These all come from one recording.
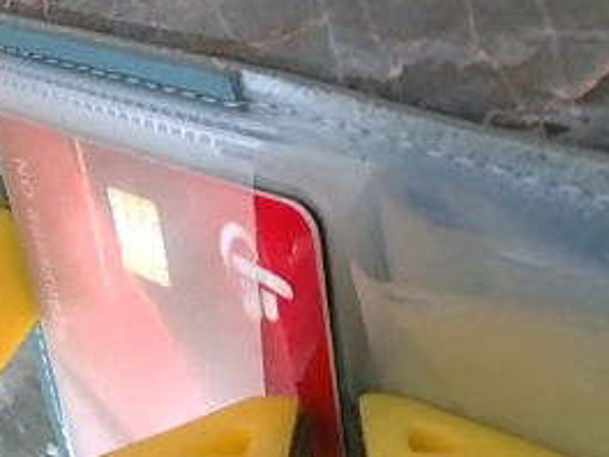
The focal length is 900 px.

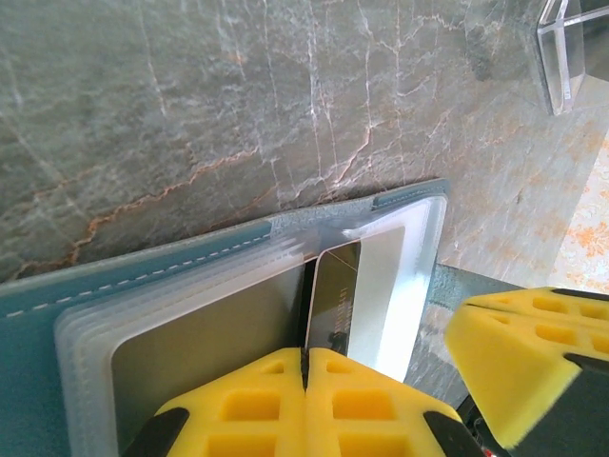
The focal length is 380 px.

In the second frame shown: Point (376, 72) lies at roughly 4.0in from the camera.
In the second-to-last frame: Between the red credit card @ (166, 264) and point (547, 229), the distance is 2.0in.
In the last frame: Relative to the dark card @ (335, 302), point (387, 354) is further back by 2.4in.
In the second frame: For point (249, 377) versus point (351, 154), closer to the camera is point (249, 377).
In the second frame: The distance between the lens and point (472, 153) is 6.8in.
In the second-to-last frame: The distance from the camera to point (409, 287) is 3.4in.
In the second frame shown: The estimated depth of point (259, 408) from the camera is 2.8in.
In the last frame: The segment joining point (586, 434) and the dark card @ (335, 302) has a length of 2.9in.
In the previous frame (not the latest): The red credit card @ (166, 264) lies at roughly 4.3in from the camera.
